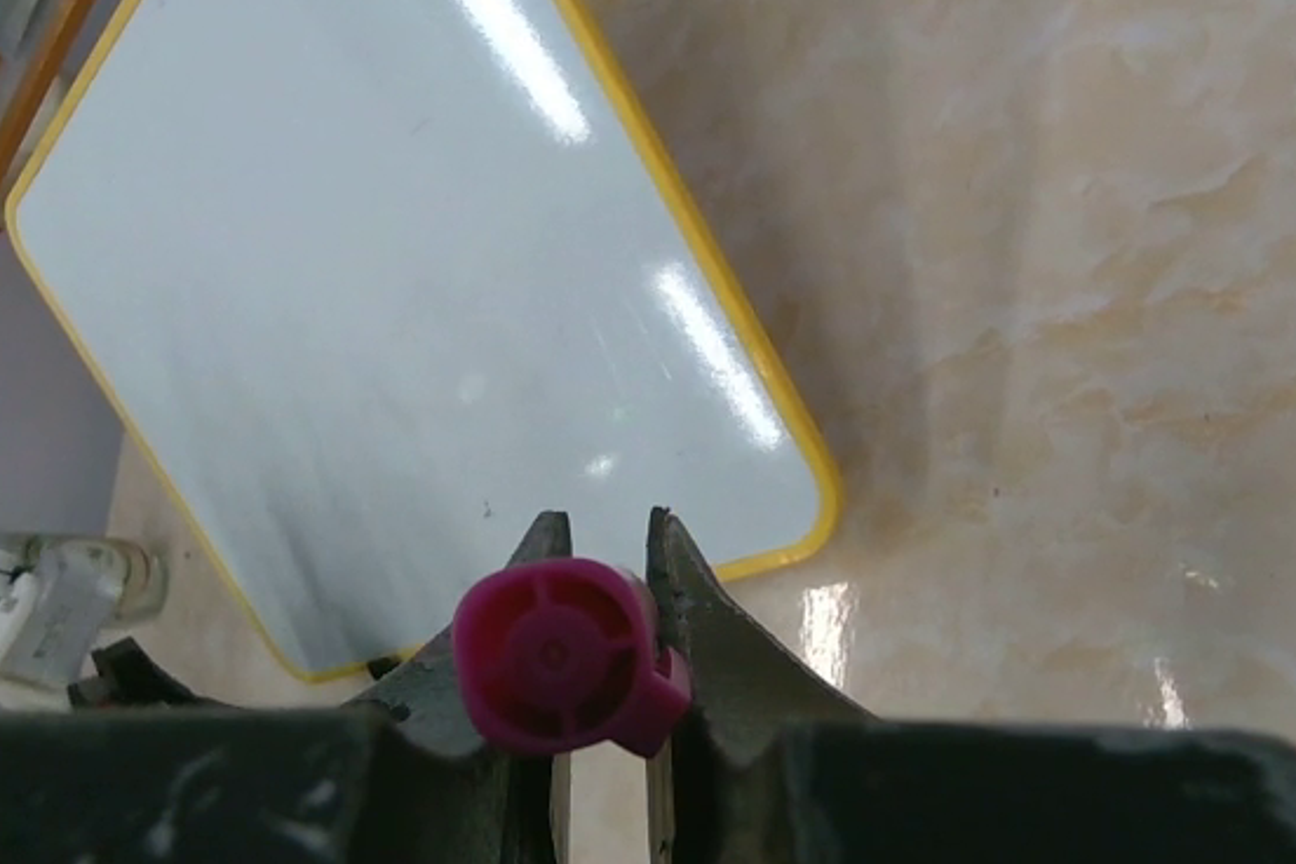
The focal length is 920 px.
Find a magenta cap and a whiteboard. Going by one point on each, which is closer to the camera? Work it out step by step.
Magenta cap: pixel (564, 670), depth ≈ 7.1 cm
Whiteboard: pixel (367, 240), depth ≈ 31.7 cm
Comparison: 7.1 < 31.7
Closer to the camera: magenta cap
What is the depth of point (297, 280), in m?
0.34
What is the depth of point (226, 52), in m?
0.32
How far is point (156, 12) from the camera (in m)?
0.33
